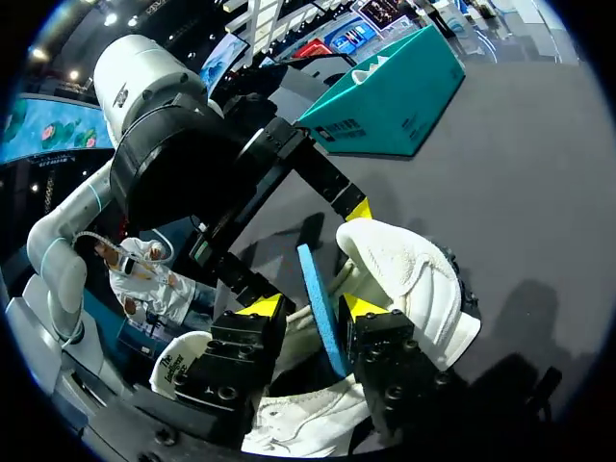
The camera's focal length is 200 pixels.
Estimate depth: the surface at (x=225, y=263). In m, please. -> It's roughly 0.151 metres from the lens.
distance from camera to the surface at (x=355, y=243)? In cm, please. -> I'd say 10.2 centimetres.
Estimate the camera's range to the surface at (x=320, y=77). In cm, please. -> Looks like 221.3 centimetres.
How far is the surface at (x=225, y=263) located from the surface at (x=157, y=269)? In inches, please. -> Roughly 58.4 inches.
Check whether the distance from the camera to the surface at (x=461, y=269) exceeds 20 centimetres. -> no
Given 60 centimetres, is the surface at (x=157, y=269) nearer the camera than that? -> no
